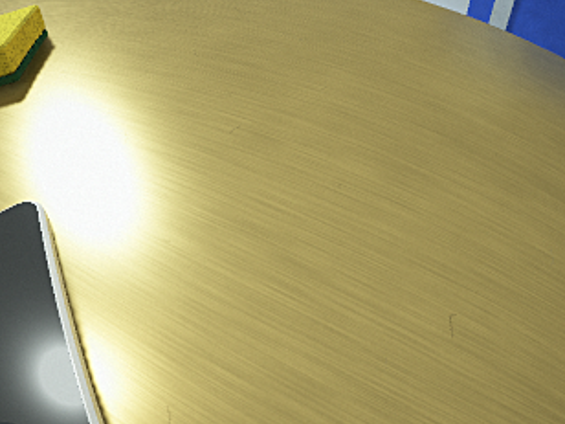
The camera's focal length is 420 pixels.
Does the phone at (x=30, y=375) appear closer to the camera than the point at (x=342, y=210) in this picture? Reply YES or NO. YES
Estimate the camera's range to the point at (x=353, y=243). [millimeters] Approximately 141 mm.
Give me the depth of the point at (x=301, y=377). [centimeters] Approximately 11.0 cm.
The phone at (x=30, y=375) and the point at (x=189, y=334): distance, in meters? Somewhere around 0.049 m.
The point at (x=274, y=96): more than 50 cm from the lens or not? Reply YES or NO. NO
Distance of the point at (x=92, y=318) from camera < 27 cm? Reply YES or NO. YES
